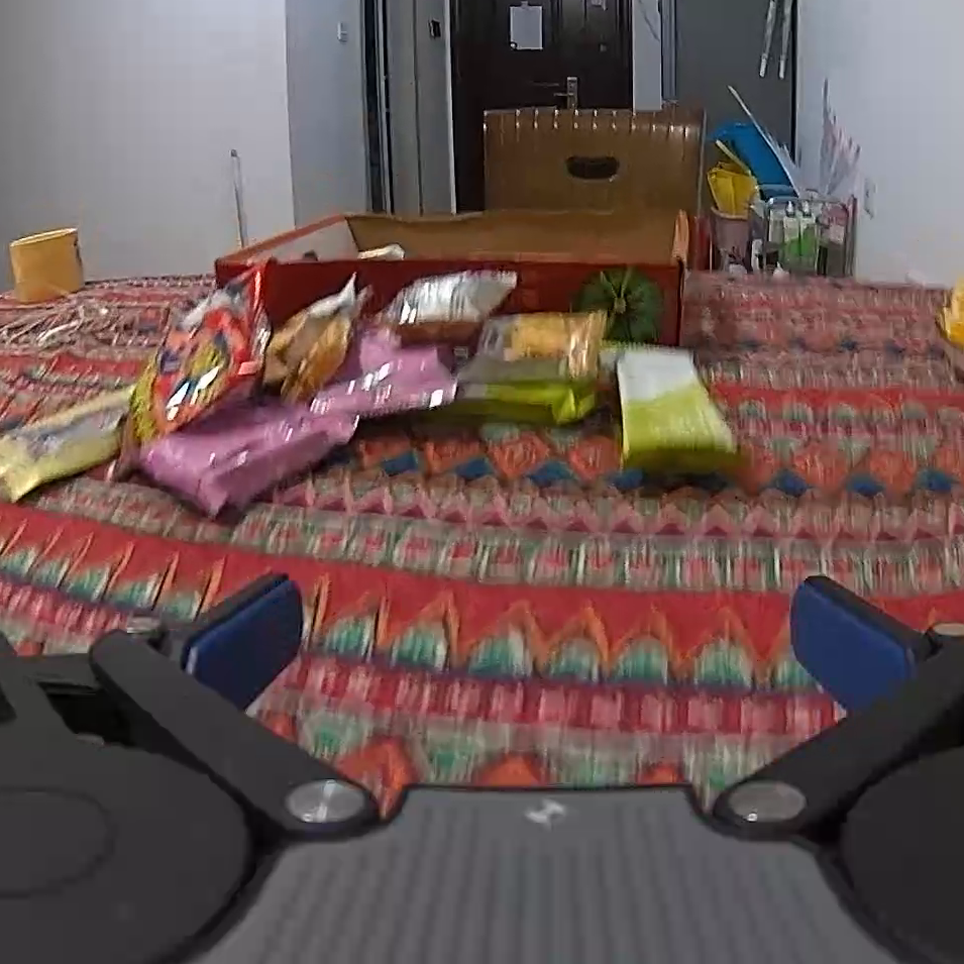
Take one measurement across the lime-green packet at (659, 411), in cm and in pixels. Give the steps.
True size ≈ 4.6 cm
Edge pixels: (621, 414), (717, 407)
Size in the image = √((717 - 621)² + (414 - 407)²) = 96 px
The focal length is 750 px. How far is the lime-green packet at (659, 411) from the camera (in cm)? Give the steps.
Distance from the camera = focal length × true size / size in the image = 750 × 4.6 / 96 = 35.9 cm
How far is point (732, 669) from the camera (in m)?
0.216
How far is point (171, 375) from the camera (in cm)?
37.4
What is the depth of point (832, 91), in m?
2.180
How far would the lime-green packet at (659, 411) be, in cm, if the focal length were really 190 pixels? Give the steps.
Distance from the camera = focal length × true size / size in the image = 190 × 4.6 / 96 = 9.1 cm
